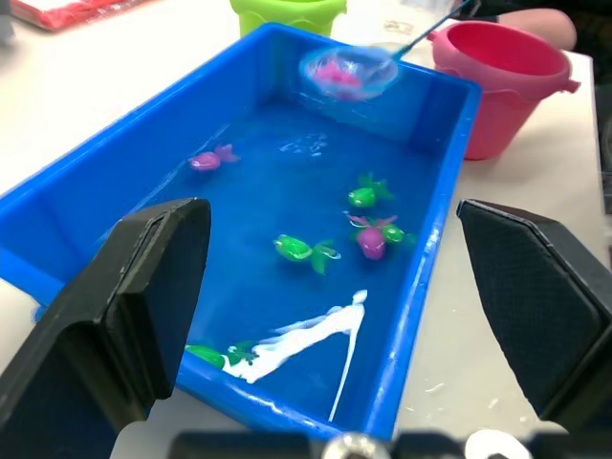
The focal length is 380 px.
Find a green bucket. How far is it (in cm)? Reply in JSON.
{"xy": [307, 14], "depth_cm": 32.9}
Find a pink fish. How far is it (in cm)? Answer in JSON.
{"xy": [370, 238], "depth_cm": 24.3}
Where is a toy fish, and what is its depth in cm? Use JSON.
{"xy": [208, 160], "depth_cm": 28.1}
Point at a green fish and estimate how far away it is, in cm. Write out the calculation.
Position in the image: (294, 249)
Endpoints: (277, 250), (335, 259)
Size in the image = √((335 - 277)² + (259 - 250)²) = 59 px
Real size ≈ 3.9 cm
Depth = focal length × real size / size in the image = 380 × 3.9 / 59 = 25.1 cm
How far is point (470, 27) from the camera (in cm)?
34.8
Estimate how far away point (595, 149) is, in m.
0.402
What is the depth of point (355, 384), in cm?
19.5
